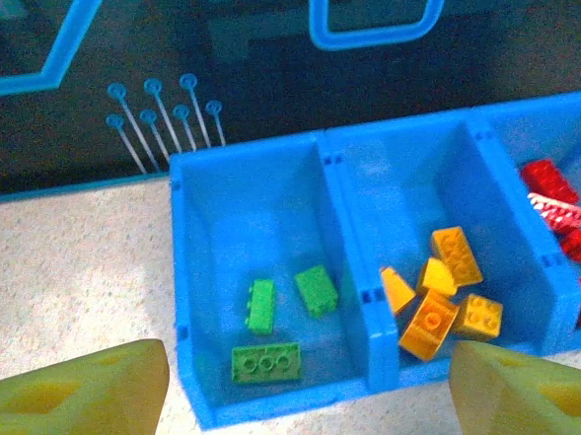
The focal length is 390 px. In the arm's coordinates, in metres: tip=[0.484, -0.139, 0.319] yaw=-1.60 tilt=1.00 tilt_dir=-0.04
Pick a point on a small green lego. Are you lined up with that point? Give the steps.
Small green lego: at (316, 287)
Spot straight below the gripper: (300, 423)
Error right in the image ≈ 0.014 m
Error up in the image ≈ 0.119 m
Image right, in the arm's axes = (cos(yaw), sin(yaw)) = (cos(-1.60), sin(-1.60)) = (-0.029, -1.000)
Image up, in the arm's axes = (-sin(yaw), cos(yaw)) = (1.000, -0.029)
Move = error right × image right + error up × image up = 0.014 × (-0.029, -1.000) + 0.119 × (1.000, -0.029) = (0.119, -0.017) m
Goal = tip + move = (0.484, -0.139) + (0.119, -0.017) = (0.603, -0.156) m
Distance to move = √(0.119² + (-0.017)²) = 0.120 m
Lined up (within 0.02 m)? 0.120 ≥ 0.02, so no
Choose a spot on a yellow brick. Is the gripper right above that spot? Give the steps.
Yellow brick: at (450, 245)
Spot straight below the gripper: (300, 423)
Error right in the image ≈ 0.161 m
Error up in the image ≈ 0.174 m
Image right, in the arm's axes = (cos(yaw), sin(yaw)) = (cos(-1.60), sin(-1.60)) = (-0.029, -1.000)
Image up, in the arm's axes = (-sin(yaw), cos(yaw)) = (1.000, -0.029)
Move = error right × image right + error up × image up = 0.161 × (-0.029, -1.000) + 0.174 × (1.000, -0.029) = (0.169, -0.166) m
Goal = tip + move = (0.484, -0.139) + (0.169, -0.166) = (0.653, -0.305) m
Distance to move = √(0.169² + (-0.166)²) = 0.237 m
Lined up (within 0.02 m)? 0.237 ≥ 0.02, so no
